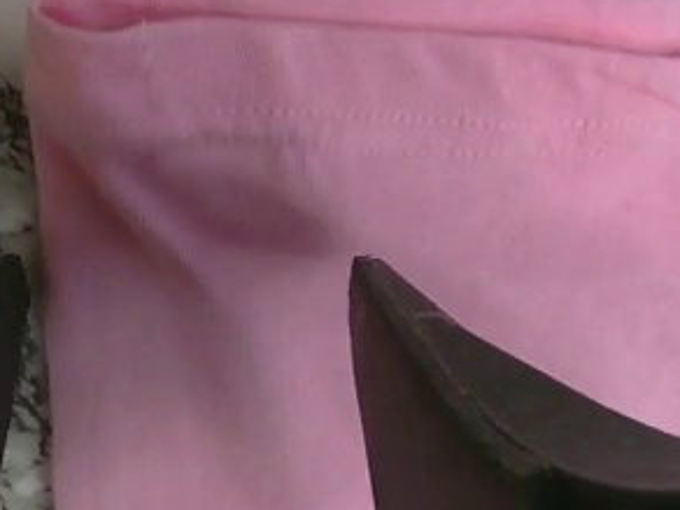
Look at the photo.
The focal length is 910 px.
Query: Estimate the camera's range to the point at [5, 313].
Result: Approx. 131 millimeters
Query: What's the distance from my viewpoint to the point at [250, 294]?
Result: Approx. 164 millimeters
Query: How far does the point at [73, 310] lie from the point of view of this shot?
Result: Approx. 153 millimeters
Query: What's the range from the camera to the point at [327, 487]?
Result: Approx. 190 millimeters
